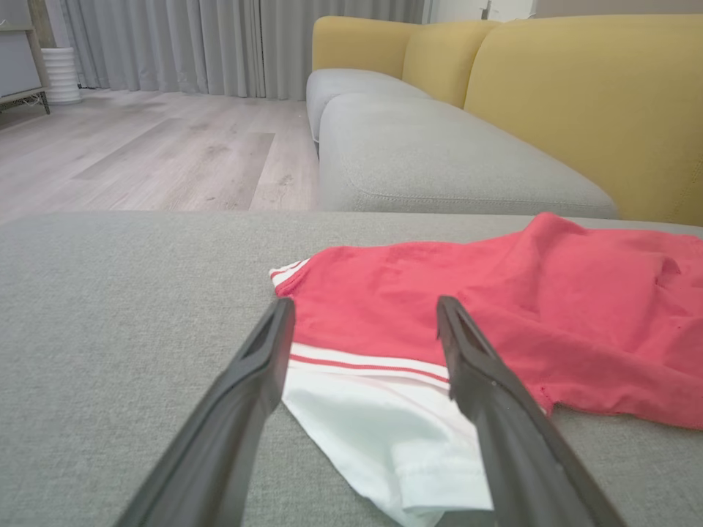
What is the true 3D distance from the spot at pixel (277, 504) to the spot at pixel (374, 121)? Approximately 94.1 centimeters.
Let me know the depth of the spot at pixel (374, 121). 95.5 centimeters.
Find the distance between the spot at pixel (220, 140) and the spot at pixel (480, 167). ~177.1 centimeters
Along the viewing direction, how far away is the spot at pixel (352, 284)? Around 26.1 centimeters.
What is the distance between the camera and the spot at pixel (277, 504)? Approximately 15.4 centimeters.
